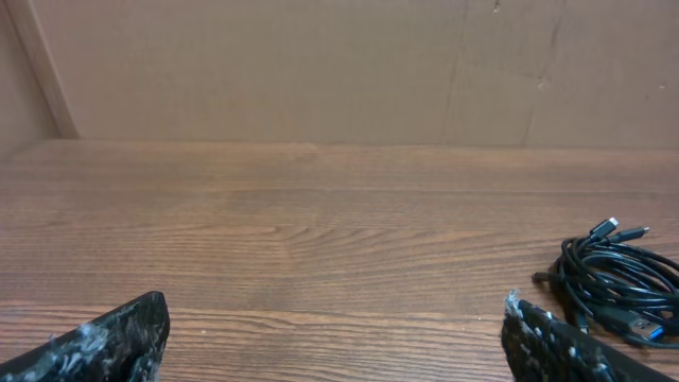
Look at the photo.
Project the fingertip-to-blue plug at 653,334 vector onto the approach axis: how long is it? No need to be exact. Roughly 12 centimeters ahead of the tips.
distance left right from fingers to the blue plug at 653,334? No need to be exact. That's 25 centimeters to the right.
